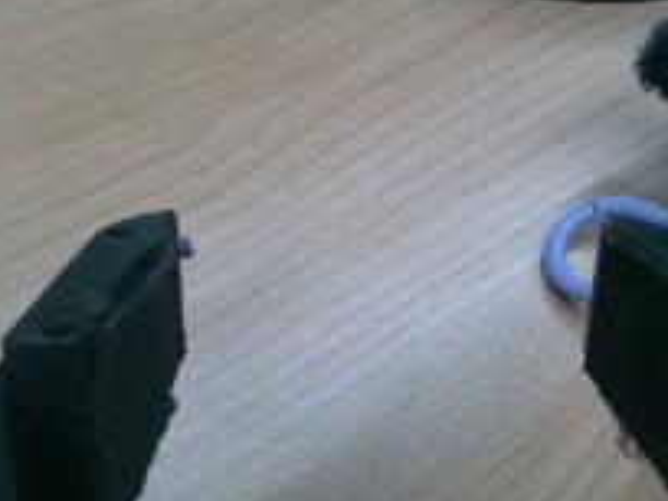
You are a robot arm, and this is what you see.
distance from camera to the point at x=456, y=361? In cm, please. About 14.5 cm.
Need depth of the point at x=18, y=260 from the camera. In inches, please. About 6.2 in.
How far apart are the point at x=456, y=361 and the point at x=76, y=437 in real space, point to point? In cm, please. It comes to 8.9 cm.
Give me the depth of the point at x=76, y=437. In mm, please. Roughly 71 mm from the viewpoint.
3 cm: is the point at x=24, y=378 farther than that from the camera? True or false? True.
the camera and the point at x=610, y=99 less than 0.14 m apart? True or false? False.
